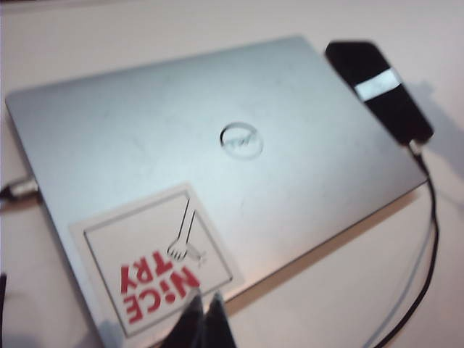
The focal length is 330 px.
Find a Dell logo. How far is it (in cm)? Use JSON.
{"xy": [241, 141], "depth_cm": 30.1}
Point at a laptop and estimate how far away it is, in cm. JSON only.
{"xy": [258, 130], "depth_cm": 31.3}
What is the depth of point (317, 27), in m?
0.462
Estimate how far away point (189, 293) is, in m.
0.222
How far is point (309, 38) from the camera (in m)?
0.444
